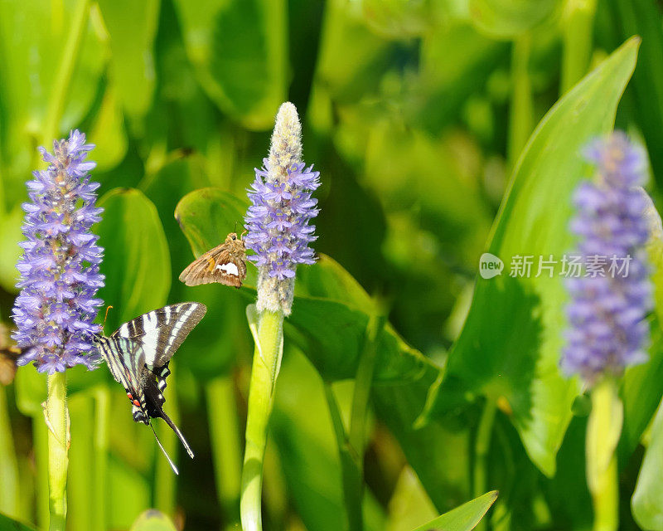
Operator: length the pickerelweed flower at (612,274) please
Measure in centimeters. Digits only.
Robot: 7.7
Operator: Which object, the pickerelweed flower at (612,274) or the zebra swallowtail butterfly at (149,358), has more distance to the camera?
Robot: zebra swallowtail butterfly
